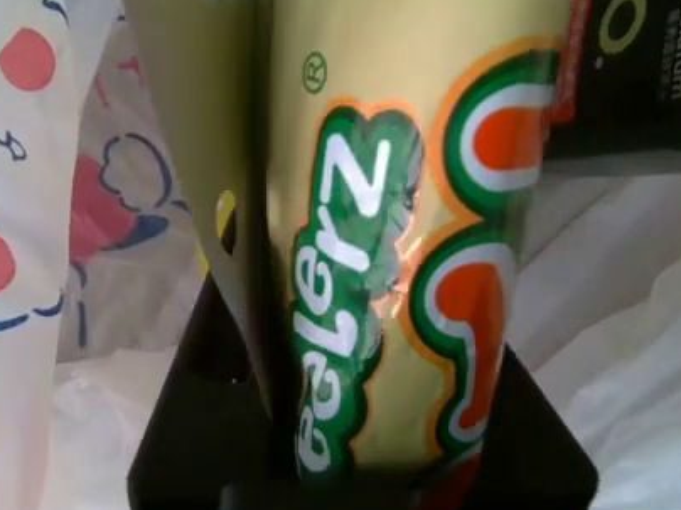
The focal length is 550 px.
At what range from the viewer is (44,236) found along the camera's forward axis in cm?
10.0

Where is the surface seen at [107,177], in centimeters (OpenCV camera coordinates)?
(-7.9, -2.6, 17.7)

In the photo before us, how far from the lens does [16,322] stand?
0.10 metres

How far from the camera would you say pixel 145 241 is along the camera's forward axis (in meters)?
0.18

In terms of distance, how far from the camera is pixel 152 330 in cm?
18.4

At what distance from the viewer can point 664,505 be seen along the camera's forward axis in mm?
164

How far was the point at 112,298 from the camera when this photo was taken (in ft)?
0.59

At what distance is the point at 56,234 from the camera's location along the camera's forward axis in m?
0.10

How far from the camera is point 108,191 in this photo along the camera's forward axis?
178mm

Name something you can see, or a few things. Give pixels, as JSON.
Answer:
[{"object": "packet", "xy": [383, 278]}]
